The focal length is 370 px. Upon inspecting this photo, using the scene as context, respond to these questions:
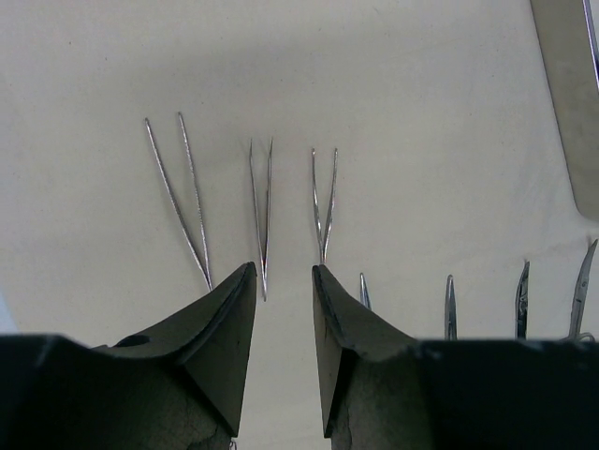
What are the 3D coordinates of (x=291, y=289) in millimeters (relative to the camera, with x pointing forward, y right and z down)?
(283, -5, 46)

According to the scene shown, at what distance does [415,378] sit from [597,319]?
1.462 feet

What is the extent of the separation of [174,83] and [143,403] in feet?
0.70

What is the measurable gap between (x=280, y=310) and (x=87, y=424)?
0.831 ft

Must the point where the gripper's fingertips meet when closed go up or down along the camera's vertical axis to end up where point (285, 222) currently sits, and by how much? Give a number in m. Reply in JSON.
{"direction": "up", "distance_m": 0.022}

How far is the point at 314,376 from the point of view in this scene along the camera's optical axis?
31.3cm

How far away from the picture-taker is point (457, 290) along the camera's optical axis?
316mm

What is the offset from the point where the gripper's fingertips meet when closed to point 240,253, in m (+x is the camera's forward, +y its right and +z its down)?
(0.117, -0.036, 0.000)

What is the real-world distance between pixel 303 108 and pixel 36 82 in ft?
0.52

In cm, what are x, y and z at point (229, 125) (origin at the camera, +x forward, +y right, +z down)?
(23.8, -4.4, -6.7)

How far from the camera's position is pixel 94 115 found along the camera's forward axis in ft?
0.72

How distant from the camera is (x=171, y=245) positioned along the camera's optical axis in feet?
0.83

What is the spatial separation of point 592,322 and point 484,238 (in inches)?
6.77

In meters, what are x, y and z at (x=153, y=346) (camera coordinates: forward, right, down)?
(0.069, -0.027, 0.022)

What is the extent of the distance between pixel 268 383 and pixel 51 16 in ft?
0.95

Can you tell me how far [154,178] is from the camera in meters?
0.24

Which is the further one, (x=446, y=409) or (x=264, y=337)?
(x=264, y=337)

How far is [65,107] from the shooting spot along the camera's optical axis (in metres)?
0.21

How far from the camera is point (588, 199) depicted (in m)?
0.30

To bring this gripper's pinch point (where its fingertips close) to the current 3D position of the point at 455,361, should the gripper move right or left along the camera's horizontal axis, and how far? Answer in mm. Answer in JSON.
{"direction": "right", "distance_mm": 19}

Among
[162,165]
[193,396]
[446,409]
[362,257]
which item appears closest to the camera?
[446,409]

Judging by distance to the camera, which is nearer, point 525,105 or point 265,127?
point 265,127

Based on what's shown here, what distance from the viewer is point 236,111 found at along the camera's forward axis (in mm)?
236

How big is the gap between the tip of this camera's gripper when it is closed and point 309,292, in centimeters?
14.2

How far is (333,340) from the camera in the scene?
0.244 feet

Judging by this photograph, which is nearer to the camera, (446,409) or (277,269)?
(446,409)

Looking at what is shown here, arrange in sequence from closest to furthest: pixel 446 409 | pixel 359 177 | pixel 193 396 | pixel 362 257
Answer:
1. pixel 446 409
2. pixel 193 396
3. pixel 359 177
4. pixel 362 257
